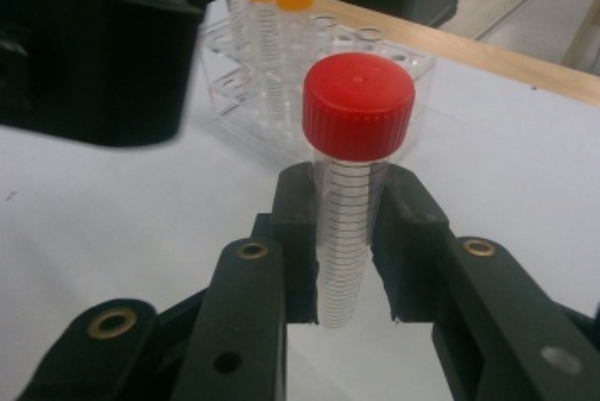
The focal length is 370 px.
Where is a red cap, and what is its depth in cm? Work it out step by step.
Position in the image: (359, 90)
Edge pixels: (305, 104), (411, 109)
Apparent size = √((411 − 305)² + (109 − 104)²) = 106 px
Actual size ≈ 1.8 cm
Depth = focal length × actual size / apparent size = 370 × 1.8 / 106 = 6.3 cm
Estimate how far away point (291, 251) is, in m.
0.077
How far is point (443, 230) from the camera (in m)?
0.077
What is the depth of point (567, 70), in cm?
40.2
